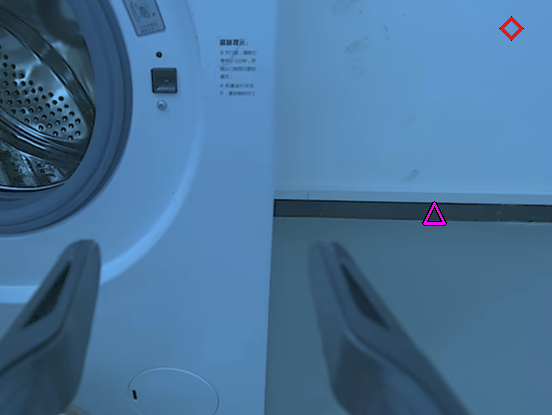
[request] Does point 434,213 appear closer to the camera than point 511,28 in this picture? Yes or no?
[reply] No.
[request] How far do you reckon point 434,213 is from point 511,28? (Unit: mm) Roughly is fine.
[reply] 385 millimeters.
